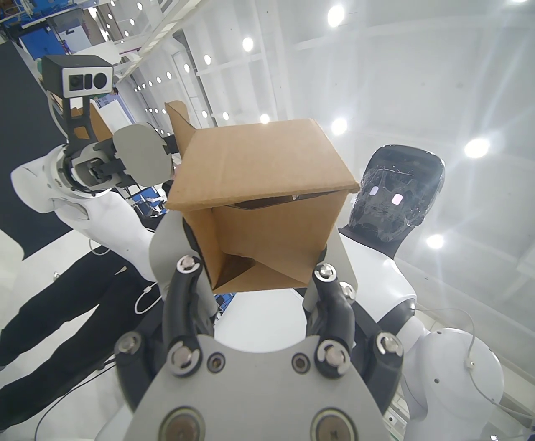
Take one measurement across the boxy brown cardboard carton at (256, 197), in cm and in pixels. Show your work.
Real size ≈ 7.6 cm
Opposite edges: (168, 197), (346, 197)
Size in pixels = 346 - 168 = 178 px
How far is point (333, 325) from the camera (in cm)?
7.0
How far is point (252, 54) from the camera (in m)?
4.286
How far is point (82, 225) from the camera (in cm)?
32.1
